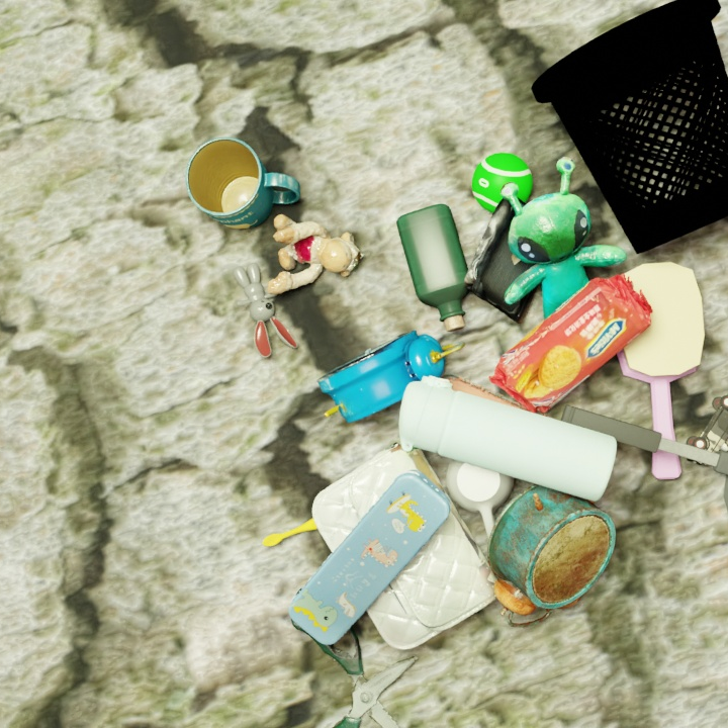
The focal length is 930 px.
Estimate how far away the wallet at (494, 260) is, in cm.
98.7
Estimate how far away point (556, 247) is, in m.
0.92
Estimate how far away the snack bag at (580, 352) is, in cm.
94.8
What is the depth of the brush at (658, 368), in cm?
97.3
